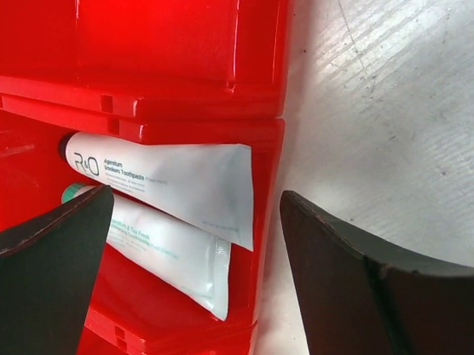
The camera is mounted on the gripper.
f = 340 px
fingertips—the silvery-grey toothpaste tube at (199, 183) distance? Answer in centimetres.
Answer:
The fingertips are 0.9 centimetres from the silvery-grey toothpaste tube at (199, 183).
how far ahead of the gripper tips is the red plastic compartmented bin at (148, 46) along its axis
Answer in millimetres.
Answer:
That'd be 107 millimetres.
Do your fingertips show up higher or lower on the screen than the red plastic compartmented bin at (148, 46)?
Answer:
The fingertips are lower in the camera image.
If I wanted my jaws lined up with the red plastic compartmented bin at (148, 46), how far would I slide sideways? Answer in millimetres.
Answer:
Should be 33 millimetres to the left.
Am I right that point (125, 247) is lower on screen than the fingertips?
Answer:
Yes.
